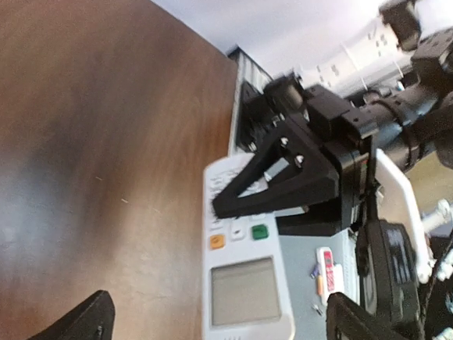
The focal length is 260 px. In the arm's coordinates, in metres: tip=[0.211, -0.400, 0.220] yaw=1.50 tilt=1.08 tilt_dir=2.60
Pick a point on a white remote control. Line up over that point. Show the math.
White remote control: pixel (247, 306)
Going straight down, the gripper lands at: (89, 294)
Gap right in the picture: about 0.032 m
Gap up in the picture: about 0.000 m
Picture right, in the arm's axes = (cos(yaw), sin(yaw)) = (cos(1.50), sin(1.50)) = (0.071, 0.997)
Picture up, in the arm's axes = (-sin(yaw), cos(yaw)) = (-0.997, 0.071)
Move = gap right * picture right + gap up * picture up = 0.032 * (0.071, 0.997) + 0.000 * (-0.997, 0.071) = (0.002, 0.032) m
Target = tip + move = (0.211, -0.400) + (0.002, 0.032) = (0.213, -0.368) m
Length of the move = sqrt(0.002^2 + 0.032^2) = 0.032 m
Lined up already (within 0.02 m)? 0.032 >= 0.02, so no
